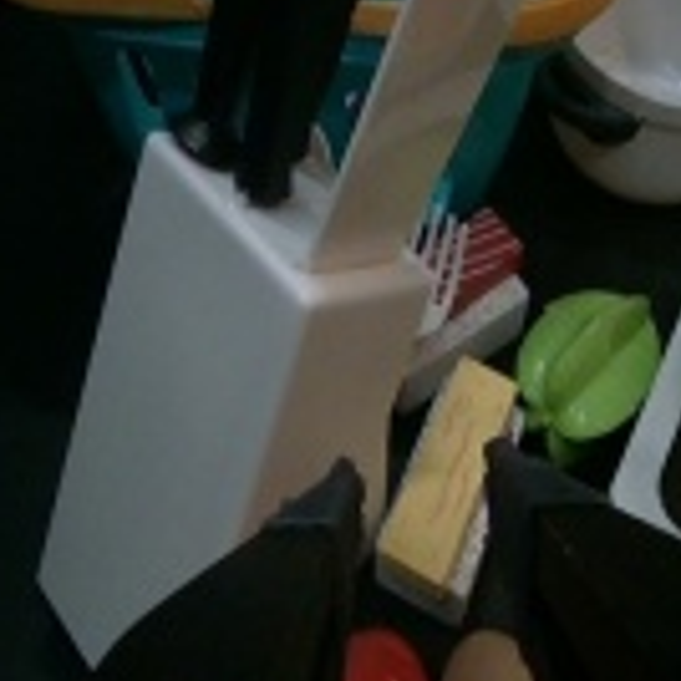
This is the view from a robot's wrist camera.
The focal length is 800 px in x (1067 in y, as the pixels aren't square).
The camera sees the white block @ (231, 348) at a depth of 23 centimetres.
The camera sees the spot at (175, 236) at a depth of 24 centimetres.
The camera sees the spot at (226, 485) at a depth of 24 centimetres.
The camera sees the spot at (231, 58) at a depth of 23 centimetres.
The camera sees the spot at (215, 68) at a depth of 24 centimetres.
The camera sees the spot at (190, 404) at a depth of 25 centimetres.
